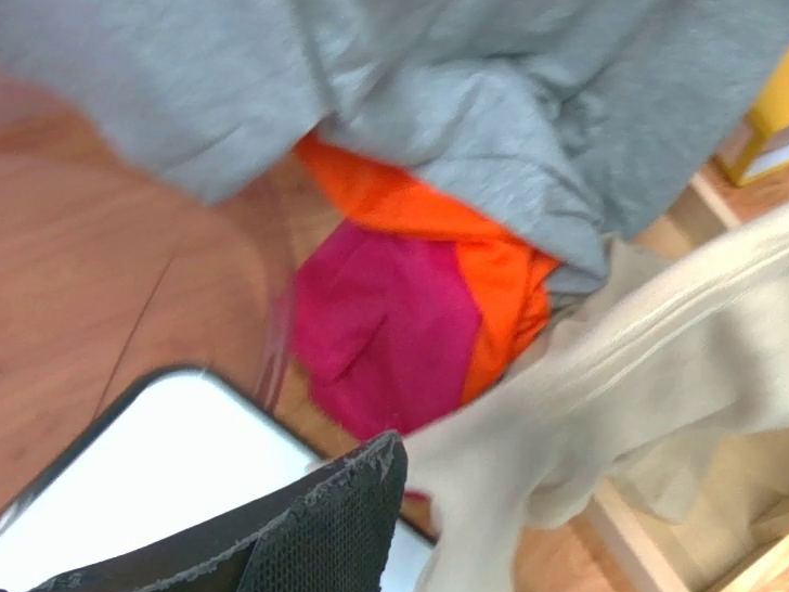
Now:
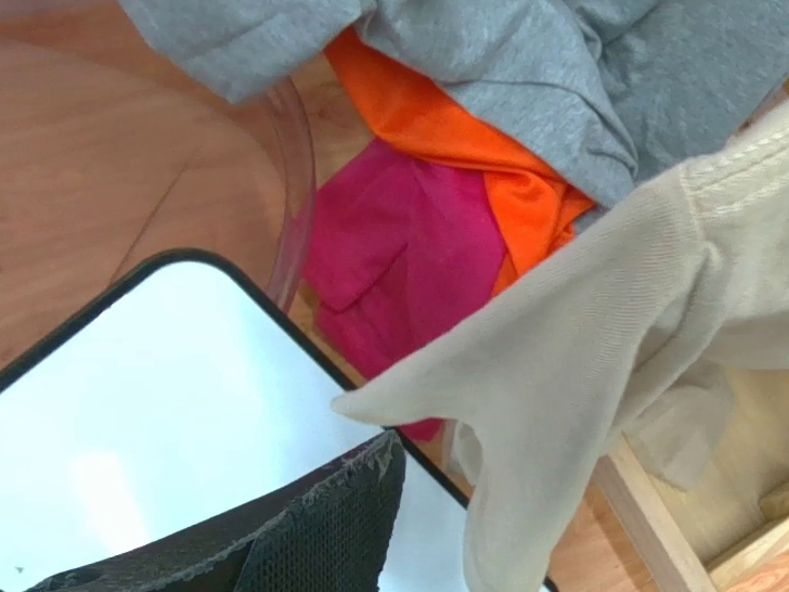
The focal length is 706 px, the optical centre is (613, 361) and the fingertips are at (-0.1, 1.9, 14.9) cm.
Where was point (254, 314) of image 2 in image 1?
[242, 414]
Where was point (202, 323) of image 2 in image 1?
[195, 428]
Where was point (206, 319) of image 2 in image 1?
[198, 424]
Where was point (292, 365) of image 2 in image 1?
[281, 452]
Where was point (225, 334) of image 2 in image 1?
[218, 435]
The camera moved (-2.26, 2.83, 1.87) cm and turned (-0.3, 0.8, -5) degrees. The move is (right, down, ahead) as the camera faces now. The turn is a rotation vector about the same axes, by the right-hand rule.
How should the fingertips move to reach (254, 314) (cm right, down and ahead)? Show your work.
Same point in image 1: (242, 414)
Lens distortion: small
Corrected for the turn = (242, 414) rotated by (0.3, -0.8, 5) degrees = (226, 377)
Shift in y = 377 - 314 = 63 px
Pixels from centre = 377 - 361 = 16 px
Depth = (focal length * move down - pixels from centre * move ahead) / shift = (706 * 2.83 - 16 * 1.87) / 63 = (1997.98 - 29.92) / 63 = 1968.06 / 63 = 31.2 cm
Right of the camera ≈ -16.0 cm
Down from the camera ≈ -2.1 cm
Offset = (right, down, depth) - fingertips = (-16.0, -2.1, 31.2) - (-0.1, 1.9, 14.9) = (-15.9, -4.0, 16.3) cm
Would closing now pinch that exact spot? no
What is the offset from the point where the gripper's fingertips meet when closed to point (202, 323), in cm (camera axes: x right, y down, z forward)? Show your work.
Same point in image 1: (195, 428)
Lens distortion: small
Corrected for the turn = (195, 428) rotated by (0.3, -0.8, 5) degrees = (178, 387)
Shift in y = 387 - 323 = 64 px
Pixels from centre = 387 - 361 = 26 px
Depth = (focal length * move down - pixels from centre * move ahead) / shift = (706 * 2.83 - 26 * 1.87) / 64 = (1997.98 - 48.62) / 64 = 1949.36 / 64 = 30.5 cm
Right of the camera ≈ -18.0 cm
Down from the camera ≈ -1.7 cm
Offset = (right, down, depth) - fingertips = (-18.0, -1.7, 30.5) - (-0.1, 1.9, 14.9) = (-17.9, -3.6, 15.6) cm
Would closing now pinch that exact spot? no
